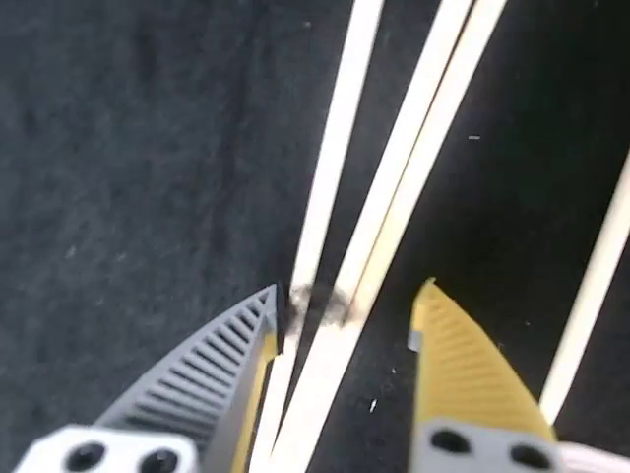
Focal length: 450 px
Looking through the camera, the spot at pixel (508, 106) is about 105 millimetres away.
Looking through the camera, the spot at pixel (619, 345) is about 126 millimetres away.
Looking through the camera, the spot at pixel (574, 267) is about 118 millimetres away.
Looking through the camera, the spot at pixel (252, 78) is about 102 millimetres away.
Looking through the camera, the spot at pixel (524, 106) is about 104 millimetres away.
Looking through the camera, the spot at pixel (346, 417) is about 136 millimetres away.
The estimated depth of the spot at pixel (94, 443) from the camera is 72 millimetres.
